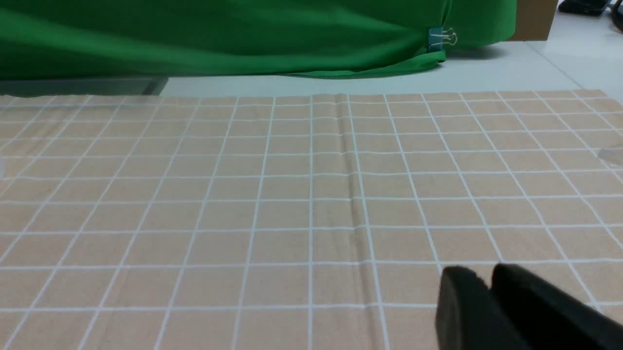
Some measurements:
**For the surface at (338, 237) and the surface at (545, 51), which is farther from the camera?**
surface at (545, 51)

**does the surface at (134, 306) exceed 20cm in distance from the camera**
yes

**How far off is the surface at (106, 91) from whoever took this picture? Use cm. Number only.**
55.4

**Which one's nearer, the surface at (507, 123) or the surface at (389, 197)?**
surface at (389, 197)

